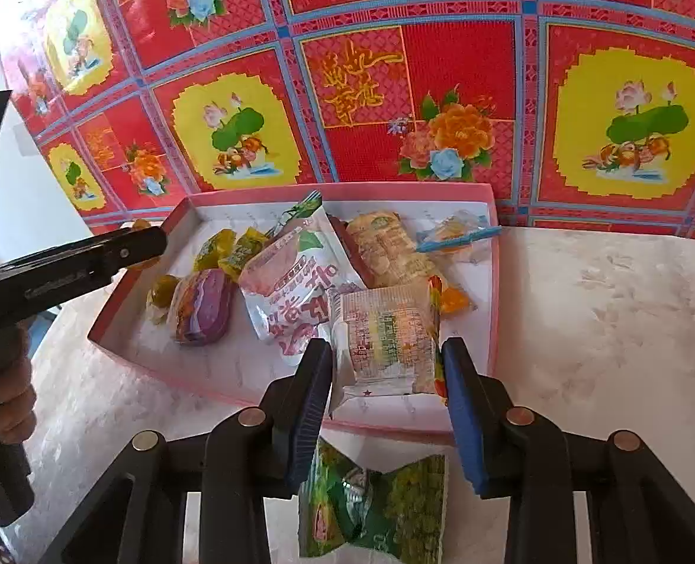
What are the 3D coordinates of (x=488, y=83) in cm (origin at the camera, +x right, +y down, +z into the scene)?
(8.0, -11.5, 17.7)

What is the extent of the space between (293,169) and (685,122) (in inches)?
11.31

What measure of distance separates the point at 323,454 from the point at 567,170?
22.2cm

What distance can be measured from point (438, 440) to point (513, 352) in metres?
0.069

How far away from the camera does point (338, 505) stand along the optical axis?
127mm

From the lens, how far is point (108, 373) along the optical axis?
245 millimetres

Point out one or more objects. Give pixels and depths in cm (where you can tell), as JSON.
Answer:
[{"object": "clear striped packet", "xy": [384, 344]}, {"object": "table", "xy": [624, 330], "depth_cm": 16.4}, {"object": "green twist-wrapped candy", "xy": [376, 514], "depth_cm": 12.0}]

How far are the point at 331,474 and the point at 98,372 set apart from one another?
233 mm

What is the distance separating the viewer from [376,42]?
0.587 ft

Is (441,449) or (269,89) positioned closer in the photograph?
(441,449)

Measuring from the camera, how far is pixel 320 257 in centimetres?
19.5

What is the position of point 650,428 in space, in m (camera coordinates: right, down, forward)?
(0.147, 0.079, 0.124)

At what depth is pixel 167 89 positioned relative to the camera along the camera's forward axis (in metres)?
0.240

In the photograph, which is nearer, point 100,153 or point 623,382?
point 623,382

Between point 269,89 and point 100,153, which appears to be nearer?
point 269,89

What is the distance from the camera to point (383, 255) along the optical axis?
0.727 ft

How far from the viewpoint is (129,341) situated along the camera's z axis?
0.260 metres

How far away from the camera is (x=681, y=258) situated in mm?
178
